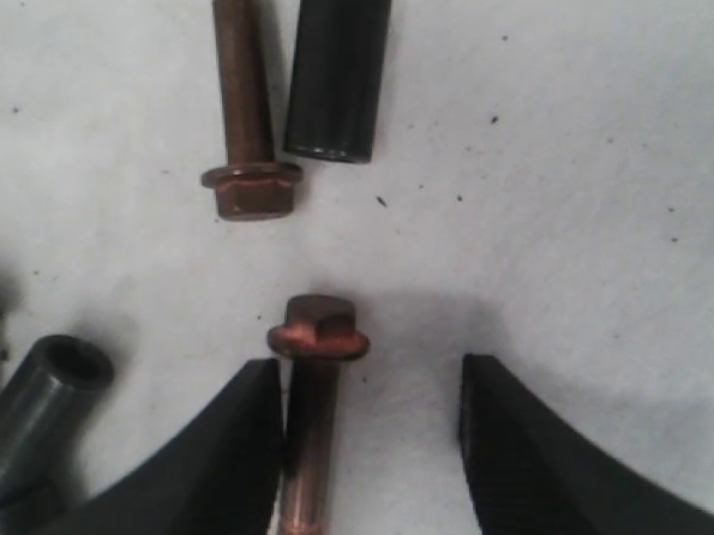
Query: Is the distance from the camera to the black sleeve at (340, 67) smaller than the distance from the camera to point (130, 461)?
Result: yes
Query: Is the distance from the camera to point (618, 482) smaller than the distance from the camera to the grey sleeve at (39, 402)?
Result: yes
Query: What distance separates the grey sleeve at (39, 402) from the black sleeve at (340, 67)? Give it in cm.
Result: approximately 8.9 cm
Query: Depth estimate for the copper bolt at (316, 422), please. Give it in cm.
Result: approximately 11.9 cm
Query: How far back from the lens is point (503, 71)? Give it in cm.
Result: approximately 11.7 cm
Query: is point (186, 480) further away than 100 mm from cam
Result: no
